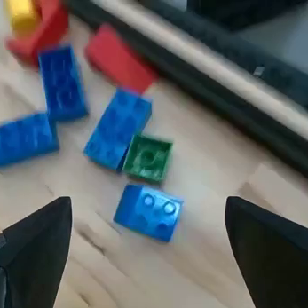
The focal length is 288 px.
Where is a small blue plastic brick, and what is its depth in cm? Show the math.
Pixel: (148, 211)
Edge pixels: (120, 200), (177, 222)
Span in the image = sqrt((177 - 120)**2 + (222 - 200)**2) = 61 px
True span ~ 4.5 cm
Distance = focal length * true span / span in the image = 288 * 4.5 / 61 = 21.2 cm
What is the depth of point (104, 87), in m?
0.261
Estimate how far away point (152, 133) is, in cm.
24.3
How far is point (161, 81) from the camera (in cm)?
25.4
